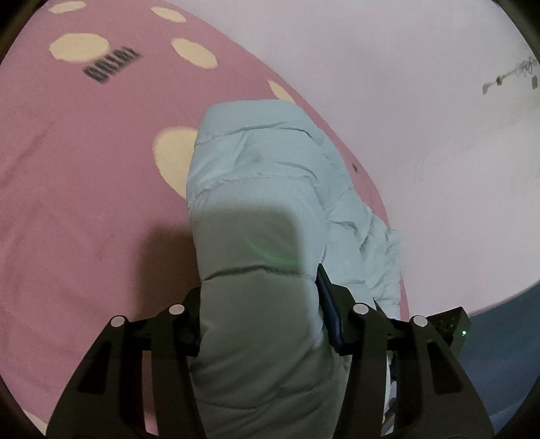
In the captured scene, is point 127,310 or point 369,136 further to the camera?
point 369,136

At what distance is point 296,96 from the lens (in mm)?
550

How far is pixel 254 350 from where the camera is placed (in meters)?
0.074

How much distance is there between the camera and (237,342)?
0.074 m

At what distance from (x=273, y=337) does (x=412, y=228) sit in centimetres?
100.8

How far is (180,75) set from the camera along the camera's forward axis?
20.7 cm

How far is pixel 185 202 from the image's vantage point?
0.562ft

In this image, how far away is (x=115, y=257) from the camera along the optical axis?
11.0 cm

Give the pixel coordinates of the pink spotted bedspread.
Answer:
(84, 203)

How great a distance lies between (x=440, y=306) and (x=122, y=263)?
1036 millimetres

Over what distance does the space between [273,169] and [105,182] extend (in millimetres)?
126

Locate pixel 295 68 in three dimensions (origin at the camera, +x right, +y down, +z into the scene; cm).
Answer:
(7.3, -48.0, 52.3)

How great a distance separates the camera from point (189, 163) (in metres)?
0.189

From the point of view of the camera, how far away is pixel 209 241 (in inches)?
3.96

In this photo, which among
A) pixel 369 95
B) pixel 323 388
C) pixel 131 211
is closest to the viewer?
pixel 323 388

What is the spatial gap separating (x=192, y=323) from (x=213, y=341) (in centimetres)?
1.2

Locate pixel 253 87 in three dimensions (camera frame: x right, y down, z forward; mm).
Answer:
(-35, -261, 348)

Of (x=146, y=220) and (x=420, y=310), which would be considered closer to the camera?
(x=146, y=220)

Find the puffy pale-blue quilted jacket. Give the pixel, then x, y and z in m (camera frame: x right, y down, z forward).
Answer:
(260,189), at (-0.006, -0.017, 0.109)
